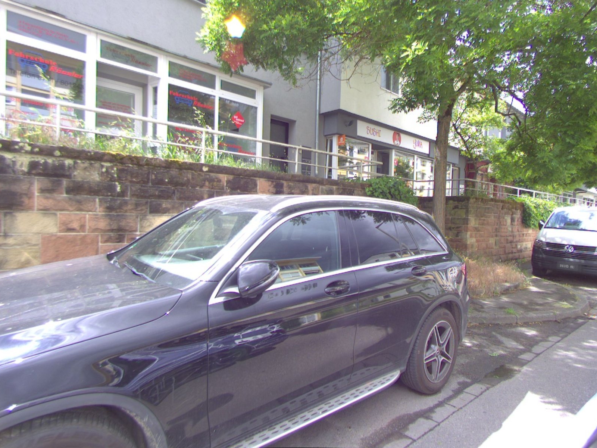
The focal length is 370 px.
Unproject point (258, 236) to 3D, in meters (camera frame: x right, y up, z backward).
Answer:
(-0.23, -0.07, -2.14)

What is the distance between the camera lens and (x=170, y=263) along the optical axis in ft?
10.2

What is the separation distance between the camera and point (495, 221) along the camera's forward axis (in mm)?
10343

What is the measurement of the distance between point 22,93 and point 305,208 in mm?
3037

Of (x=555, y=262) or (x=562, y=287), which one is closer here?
(x=562, y=287)

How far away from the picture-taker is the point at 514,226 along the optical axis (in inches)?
444

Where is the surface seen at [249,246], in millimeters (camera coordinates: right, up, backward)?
(-494, -214, -3723)

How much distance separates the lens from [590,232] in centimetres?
916

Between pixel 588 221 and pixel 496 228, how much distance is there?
108 inches

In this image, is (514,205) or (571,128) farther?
(514,205)

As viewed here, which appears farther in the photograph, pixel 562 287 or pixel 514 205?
pixel 514 205

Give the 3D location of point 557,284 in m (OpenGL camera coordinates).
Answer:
(5.41, -1.21, -7.73)

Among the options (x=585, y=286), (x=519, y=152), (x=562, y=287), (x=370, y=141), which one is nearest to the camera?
(x=562, y=287)

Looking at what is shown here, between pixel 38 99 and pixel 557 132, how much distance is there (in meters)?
6.95

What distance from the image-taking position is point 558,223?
10.0 meters

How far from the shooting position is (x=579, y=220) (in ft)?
35.1

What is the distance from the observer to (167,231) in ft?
10.5

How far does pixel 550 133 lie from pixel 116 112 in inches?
238

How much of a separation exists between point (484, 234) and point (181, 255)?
29.4 ft

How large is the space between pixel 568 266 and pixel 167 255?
981cm

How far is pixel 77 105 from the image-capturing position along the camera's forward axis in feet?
12.4

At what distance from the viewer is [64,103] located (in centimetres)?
372

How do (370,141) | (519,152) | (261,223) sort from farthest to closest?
(370,141) → (519,152) → (261,223)
